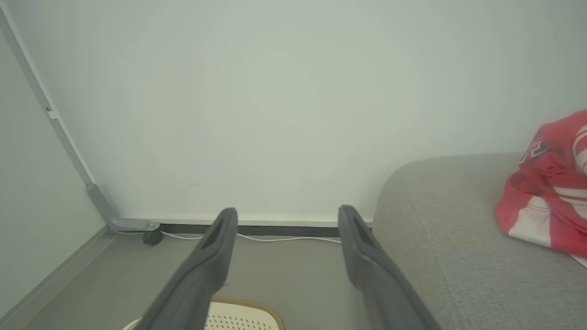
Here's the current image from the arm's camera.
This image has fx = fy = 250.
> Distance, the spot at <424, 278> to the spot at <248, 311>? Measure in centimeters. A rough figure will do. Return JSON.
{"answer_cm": 33}
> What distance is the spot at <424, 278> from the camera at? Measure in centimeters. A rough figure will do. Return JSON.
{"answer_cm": 29}
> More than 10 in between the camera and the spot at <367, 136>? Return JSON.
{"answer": true}
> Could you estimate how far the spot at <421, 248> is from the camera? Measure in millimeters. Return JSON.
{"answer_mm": 325}
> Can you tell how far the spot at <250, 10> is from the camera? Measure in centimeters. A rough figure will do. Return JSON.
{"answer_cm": 58}
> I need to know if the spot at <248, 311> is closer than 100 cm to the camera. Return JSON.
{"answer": true}
